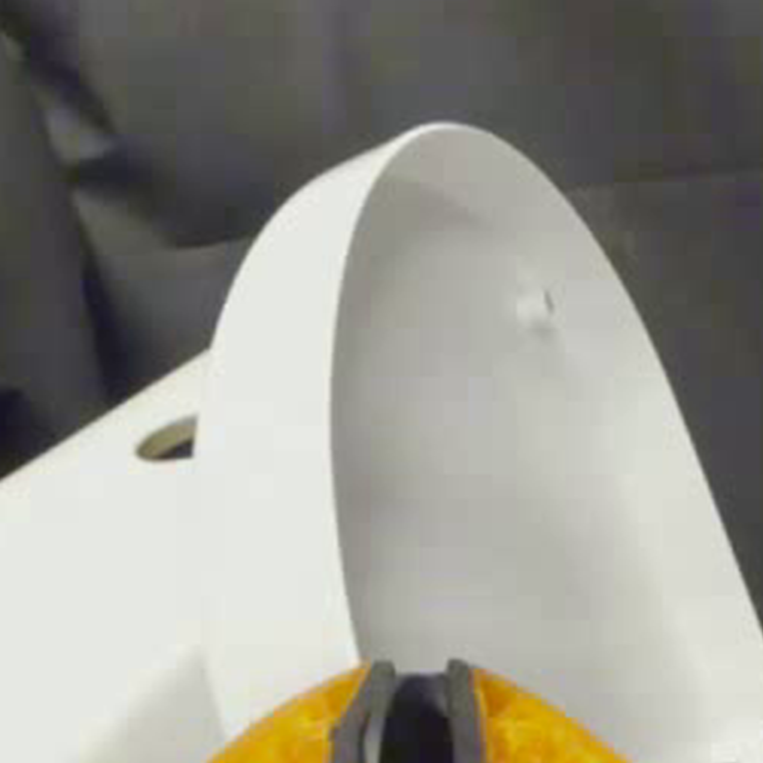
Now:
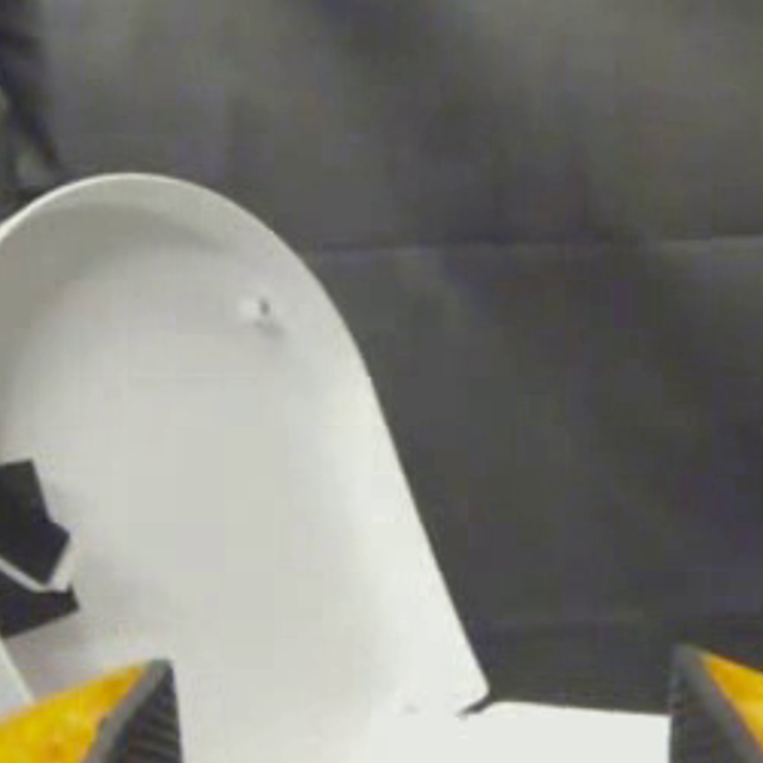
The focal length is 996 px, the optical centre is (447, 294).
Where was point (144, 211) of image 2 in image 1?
[422, 185]
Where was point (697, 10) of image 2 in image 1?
out of view
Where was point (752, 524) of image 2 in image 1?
out of view
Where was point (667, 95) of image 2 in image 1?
out of view
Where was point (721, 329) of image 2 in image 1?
out of view
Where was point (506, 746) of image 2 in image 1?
out of view
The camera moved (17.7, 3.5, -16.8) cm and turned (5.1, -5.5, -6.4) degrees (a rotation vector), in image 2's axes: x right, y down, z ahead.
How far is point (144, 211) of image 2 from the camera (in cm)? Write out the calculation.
In image 1: (422, 185)
Lens distortion: too large to triangulate
Depth by eye ≈ 47.8 cm
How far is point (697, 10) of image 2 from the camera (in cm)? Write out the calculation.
In image 1: out of view, so can't triangulate
Depth by eye ≈ 70.1 cm
